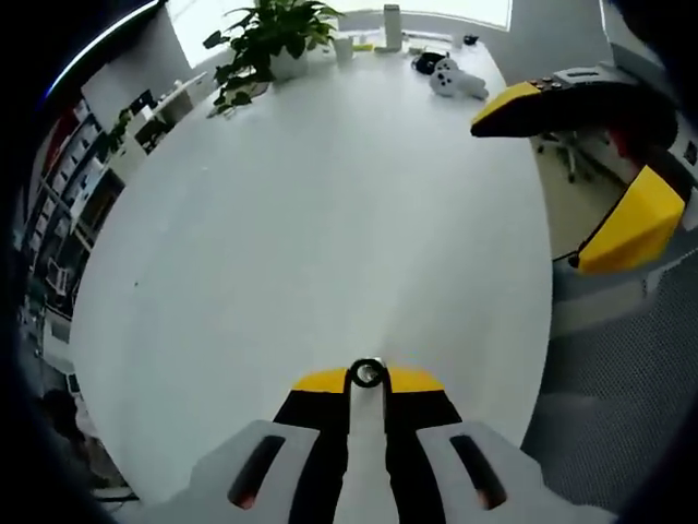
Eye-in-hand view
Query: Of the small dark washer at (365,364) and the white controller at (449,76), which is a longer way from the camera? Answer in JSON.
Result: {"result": "white controller"}
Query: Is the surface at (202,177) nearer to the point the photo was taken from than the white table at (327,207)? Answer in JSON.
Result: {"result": false}
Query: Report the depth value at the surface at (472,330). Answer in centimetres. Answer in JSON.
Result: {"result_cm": 19.3}
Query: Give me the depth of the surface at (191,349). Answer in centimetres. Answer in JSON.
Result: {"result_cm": 21.1}
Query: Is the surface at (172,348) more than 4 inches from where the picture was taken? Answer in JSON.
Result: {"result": true}
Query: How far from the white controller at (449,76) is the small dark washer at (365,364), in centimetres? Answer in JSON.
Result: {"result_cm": 51.6}
